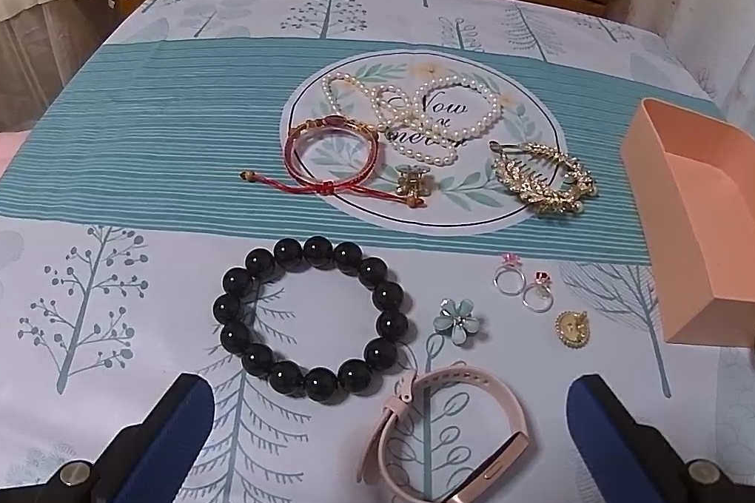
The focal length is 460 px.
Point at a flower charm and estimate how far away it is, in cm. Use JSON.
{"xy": [454, 320], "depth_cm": 21.5}
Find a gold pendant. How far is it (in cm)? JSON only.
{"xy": [574, 331], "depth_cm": 22.3}
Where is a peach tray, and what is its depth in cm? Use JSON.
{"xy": [734, 260], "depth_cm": 26.3}
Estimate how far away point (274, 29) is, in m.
0.40
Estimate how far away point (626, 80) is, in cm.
40.1
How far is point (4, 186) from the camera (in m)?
0.26
